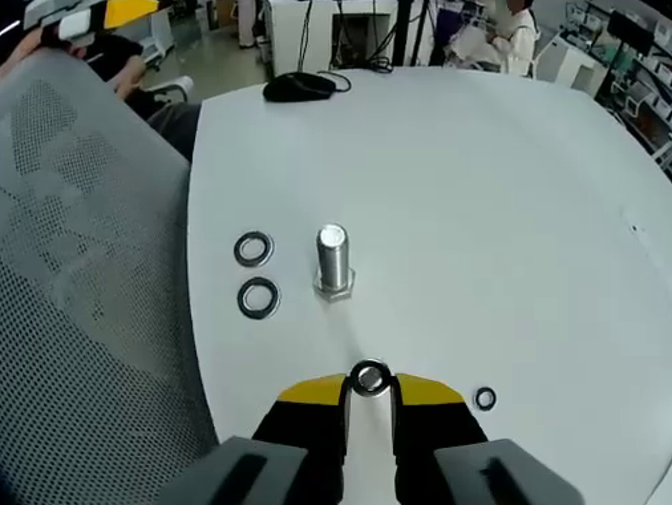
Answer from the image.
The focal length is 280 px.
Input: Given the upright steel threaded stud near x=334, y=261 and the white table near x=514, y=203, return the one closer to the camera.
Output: The upright steel threaded stud
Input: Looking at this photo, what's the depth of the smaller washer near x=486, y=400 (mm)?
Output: 167 millimeters
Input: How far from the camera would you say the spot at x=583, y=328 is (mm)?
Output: 187 millimeters
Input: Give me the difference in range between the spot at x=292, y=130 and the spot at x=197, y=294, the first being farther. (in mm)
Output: 116 millimeters
